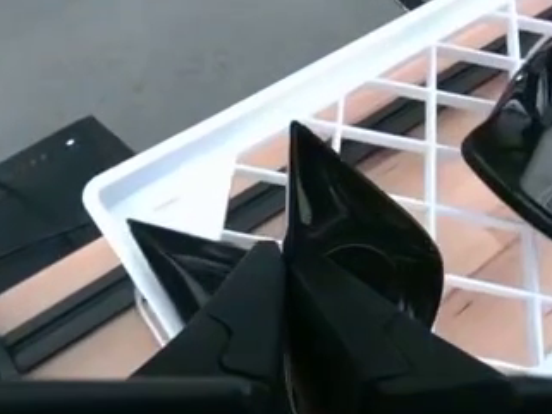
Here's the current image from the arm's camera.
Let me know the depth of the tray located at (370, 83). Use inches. 8.8
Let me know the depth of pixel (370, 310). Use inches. 3.0
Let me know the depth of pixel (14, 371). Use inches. 11.1
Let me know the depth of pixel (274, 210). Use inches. 14.2
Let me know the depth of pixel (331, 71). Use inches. 8.7
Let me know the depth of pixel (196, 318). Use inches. 2.9
